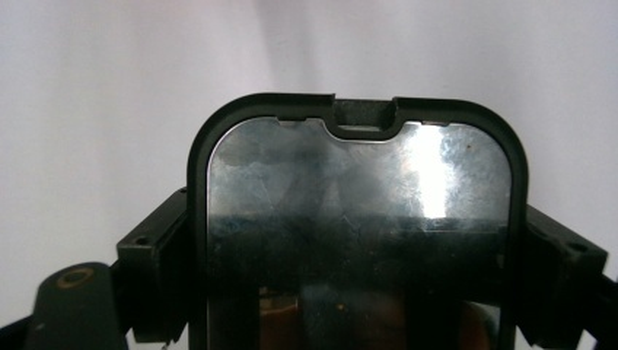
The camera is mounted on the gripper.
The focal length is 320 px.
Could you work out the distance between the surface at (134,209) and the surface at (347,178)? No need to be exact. 7 inches
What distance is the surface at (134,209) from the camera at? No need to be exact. 8 inches
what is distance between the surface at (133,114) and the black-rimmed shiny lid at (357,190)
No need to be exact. 7 inches
